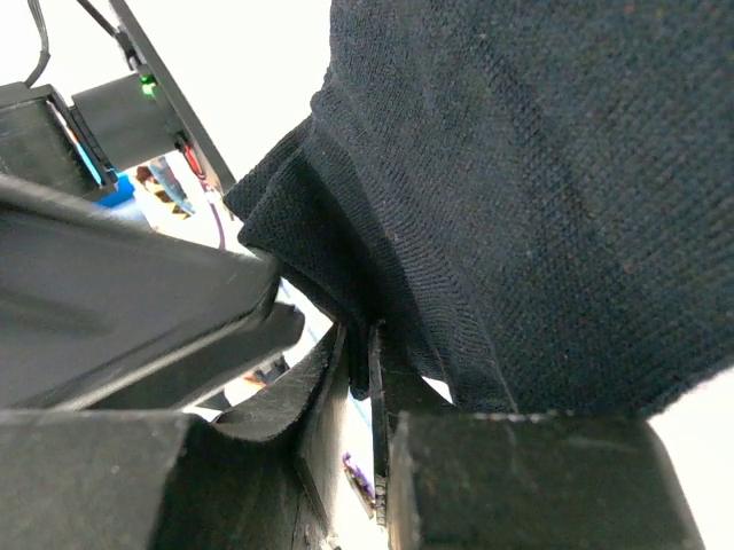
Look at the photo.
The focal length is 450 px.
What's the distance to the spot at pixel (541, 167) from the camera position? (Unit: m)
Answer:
approximately 0.080 m
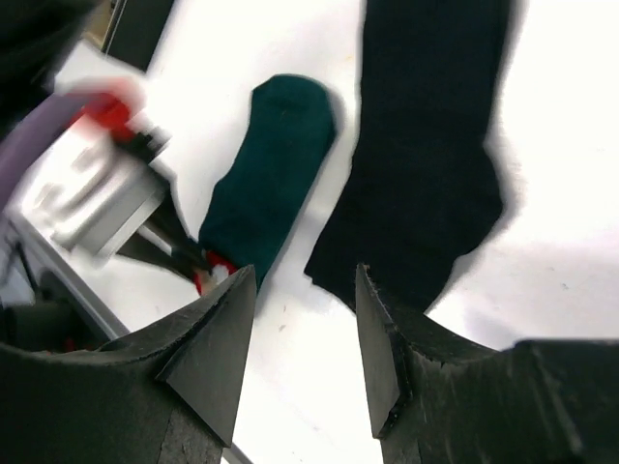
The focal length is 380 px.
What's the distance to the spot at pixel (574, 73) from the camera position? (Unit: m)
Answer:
approximately 0.191 m
